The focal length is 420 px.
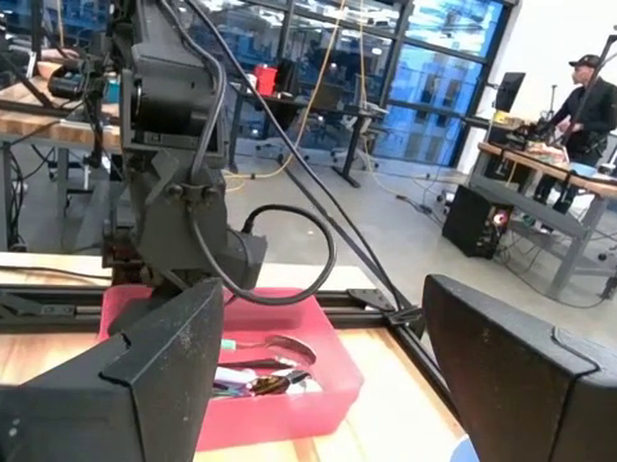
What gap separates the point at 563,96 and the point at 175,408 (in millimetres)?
4839

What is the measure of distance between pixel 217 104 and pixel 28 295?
365 mm

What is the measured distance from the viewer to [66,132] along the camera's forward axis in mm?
1304

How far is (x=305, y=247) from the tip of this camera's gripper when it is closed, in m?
2.72

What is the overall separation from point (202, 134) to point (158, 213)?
0.259ft

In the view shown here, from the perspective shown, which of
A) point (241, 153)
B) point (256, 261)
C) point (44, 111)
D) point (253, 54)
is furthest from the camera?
point (241, 153)

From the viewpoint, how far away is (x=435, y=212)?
4188 millimetres

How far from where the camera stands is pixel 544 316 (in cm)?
267.8

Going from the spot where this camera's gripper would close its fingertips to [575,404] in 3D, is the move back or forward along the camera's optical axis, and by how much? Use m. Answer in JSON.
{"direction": "back", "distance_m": 0.046}

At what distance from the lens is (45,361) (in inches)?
17.18

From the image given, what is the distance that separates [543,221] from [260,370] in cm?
320.9

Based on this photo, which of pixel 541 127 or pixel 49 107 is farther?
pixel 541 127

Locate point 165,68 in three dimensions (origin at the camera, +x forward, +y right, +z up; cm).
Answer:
(31.4, -11.0, 12.4)

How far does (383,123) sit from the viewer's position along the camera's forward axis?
205.51 inches

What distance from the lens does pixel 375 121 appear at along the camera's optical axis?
5.14 meters

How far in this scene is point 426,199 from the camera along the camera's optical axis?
4.48 m

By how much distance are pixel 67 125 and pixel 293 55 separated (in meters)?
3.46

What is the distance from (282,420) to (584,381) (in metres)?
0.38

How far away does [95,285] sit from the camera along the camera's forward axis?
55.3cm

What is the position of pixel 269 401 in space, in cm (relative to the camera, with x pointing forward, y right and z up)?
(37.9, -3.6, -15.5)

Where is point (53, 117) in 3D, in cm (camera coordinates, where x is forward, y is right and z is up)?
(133.2, -83.8, 37.4)

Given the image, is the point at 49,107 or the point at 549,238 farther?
the point at 549,238

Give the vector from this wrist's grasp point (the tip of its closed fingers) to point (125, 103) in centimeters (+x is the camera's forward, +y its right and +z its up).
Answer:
(18.7, -13.9, 11.0)

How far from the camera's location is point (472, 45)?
16.938 ft

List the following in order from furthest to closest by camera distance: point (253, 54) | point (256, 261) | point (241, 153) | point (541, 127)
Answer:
point (241, 153) → point (253, 54) → point (541, 127) → point (256, 261)

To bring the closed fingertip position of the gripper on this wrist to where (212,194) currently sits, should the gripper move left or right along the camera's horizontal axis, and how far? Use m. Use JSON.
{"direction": "left", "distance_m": 0.071}

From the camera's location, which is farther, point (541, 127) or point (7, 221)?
point (541, 127)
